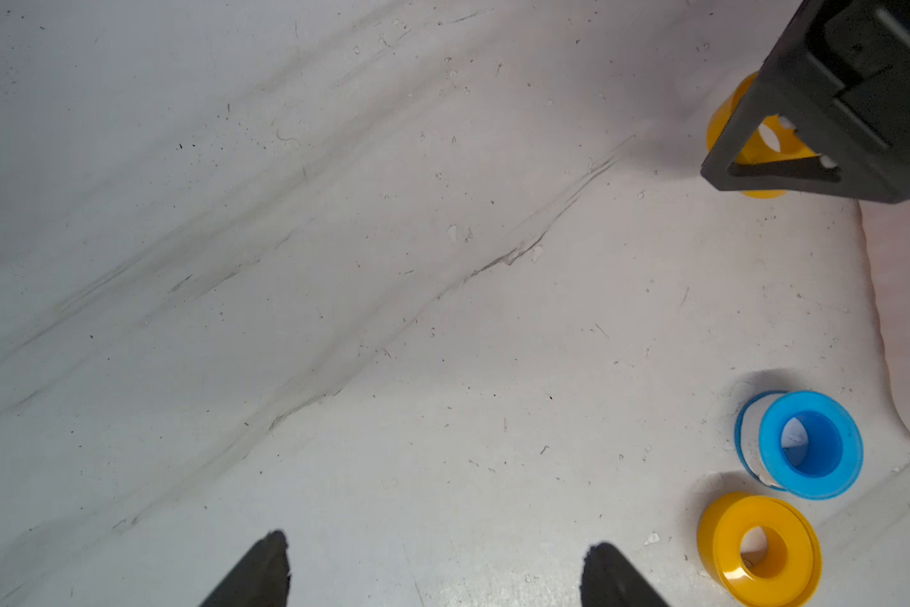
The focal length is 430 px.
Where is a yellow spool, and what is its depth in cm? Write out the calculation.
Position in the image: (772, 586)
Edge pixels: (727, 588), (797, 510)
Apparent size = √((797 - 727)² + (588 - 510)²) = 105 px
Real size ≈ 5.6 cm
Depth = focal length × real size / apparent size = 430 × 5.6 / 105 = 22.9 cm
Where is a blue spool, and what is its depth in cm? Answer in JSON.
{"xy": [814, 471], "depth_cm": 23.7}
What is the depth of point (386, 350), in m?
0.271
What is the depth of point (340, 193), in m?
0.287
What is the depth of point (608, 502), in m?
0.252
